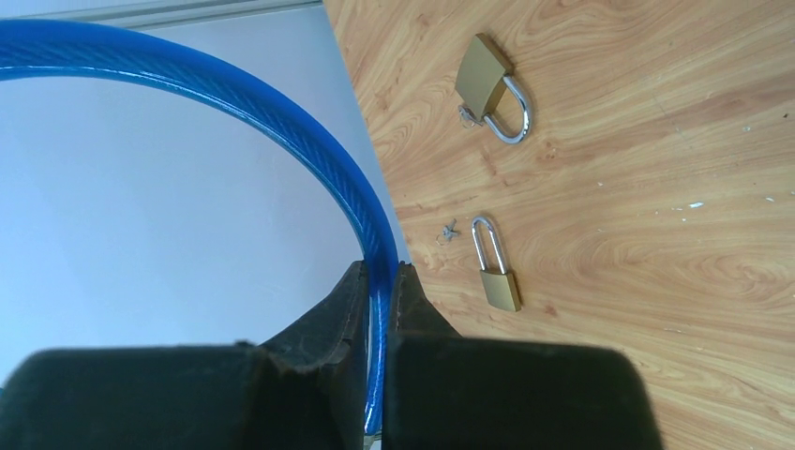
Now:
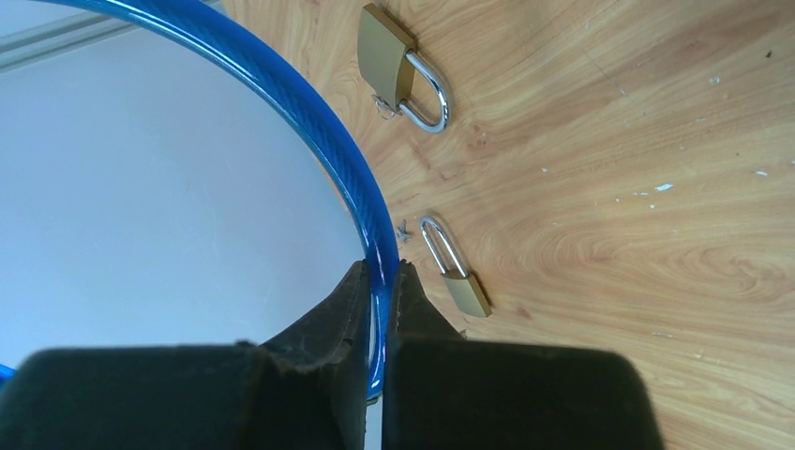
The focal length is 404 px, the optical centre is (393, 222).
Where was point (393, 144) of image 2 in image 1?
[464, 150]
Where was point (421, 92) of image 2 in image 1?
[505, 109]
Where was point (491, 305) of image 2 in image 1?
[521, 302]
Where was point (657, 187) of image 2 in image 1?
[691, 205]
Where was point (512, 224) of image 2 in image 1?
[560, 228]
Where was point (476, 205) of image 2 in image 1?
[530, 210]
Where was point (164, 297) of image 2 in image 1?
[218, 250]
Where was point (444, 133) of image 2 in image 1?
[518, 145]
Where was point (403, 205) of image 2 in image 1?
[458, 206]
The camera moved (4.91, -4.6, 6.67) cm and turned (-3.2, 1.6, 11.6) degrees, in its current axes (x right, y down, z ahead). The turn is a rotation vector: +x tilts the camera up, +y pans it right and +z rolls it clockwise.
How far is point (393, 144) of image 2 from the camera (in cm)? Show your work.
Match in image 1: (464, 150)
Lens distortion: small
Corrected for the turn = (464, 150) rotated by (3.2, -1.6, -11.6) degrees = (435, 115)
Parallax in x = 435 - 393 = 42 px
Pixels from centre = 435 - 393 = 42 px
Depth = (focal length · move right - pixels from centre · move ahead) / parallax = (404 · 4.91 - 42 · 6.67) / 42 = (1983.64 - 280.14) / 42 = 1703.5 / 42 = 40.6 cm
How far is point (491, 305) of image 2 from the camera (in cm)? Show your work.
Match in image 1: (521, 302)
Lens distortion: small
Corrected for the turn = (521, 302) rotated by (3.2, -1.6, -11.6) degrees = (519, 253)
Parallax in y = 253 - 305 = -52 px
Pixels from centre = 253 - 222 = 31 px
Depth = (focal length · move down - pixels from centre · move ahead) / parallax = (404 · (-4.6) - 31 · 6.67) / (-52) = (-1858.4 - 206.77) / (-52) = -2065.17 / (-52) = 39.7 cm
